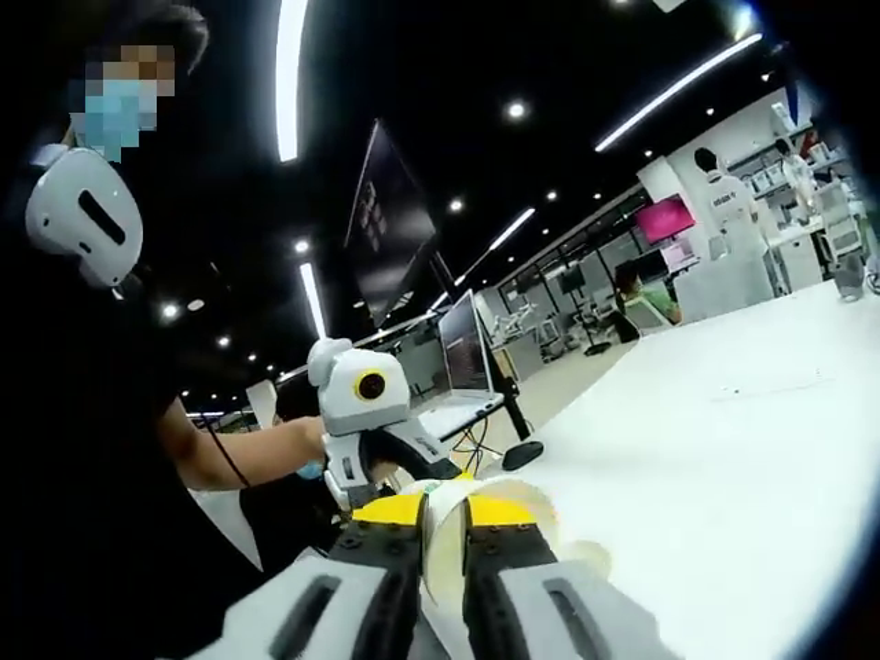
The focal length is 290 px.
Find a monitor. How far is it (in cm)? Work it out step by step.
Pixel: (462, 344)
Opposite edges: (454, 304), (472, 389)
Span in pixels = √((472 − 454)² + (389 − 304)²) = 87 px
True span ≈ 23.1 cm
Distance = focal length × true span / span in pixels = 290 × 23.1 / 87 = 77.0 cm
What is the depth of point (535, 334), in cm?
514.9
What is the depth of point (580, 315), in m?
4.64
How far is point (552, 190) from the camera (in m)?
3.54
